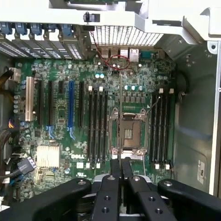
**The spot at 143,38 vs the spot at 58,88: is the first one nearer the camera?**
yes

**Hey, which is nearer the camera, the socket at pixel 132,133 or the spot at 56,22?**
the spot at 56,22

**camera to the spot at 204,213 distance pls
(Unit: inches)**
approx. 3.3 inches

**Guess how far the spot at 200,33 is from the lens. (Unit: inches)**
approx. 8.4 inches

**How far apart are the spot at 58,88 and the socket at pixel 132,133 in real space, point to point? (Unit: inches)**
approx. 6.8 inches

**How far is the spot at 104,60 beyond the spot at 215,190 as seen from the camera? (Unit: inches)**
approx. 5.2 inches

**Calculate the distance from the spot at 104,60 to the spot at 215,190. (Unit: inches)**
approx. 10.8 inches

